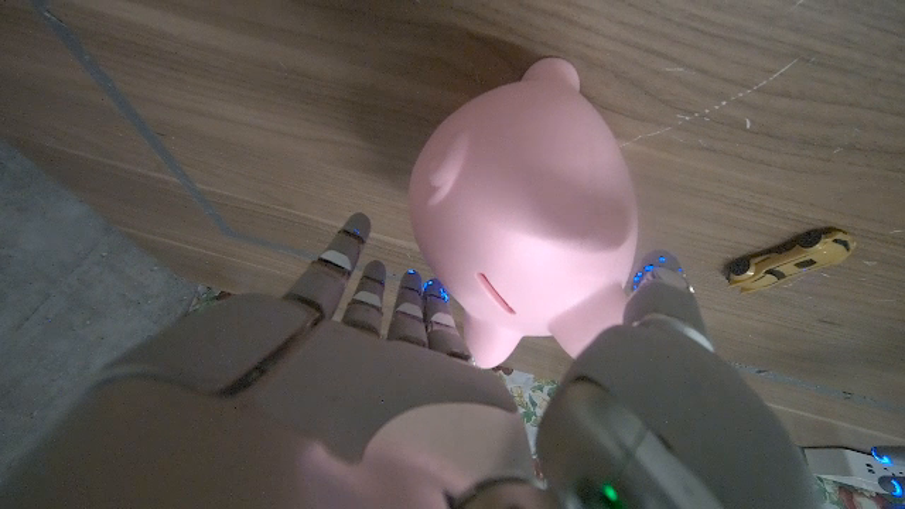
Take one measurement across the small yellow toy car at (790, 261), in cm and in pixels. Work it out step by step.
Real span ≈ 2.6 cm
Opposite edges: (783, 242), (795, 275)
Span in the image = √((795 − 783)² + (275 − 242)²) = 35 px
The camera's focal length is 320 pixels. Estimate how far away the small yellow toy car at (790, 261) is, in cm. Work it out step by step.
Depth = focal length × real span ÷ span in the image = 320 × 2.6 ÷ 35 = 23.8 cm
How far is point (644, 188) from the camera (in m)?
0.224
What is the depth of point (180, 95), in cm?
24.6
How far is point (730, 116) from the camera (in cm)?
17.6
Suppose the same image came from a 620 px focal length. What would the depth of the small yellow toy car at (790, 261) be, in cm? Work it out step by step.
Depth = focal length × real span ÷ span in the image = 620 × 2.6 ÷ 35 = 46.1 cm
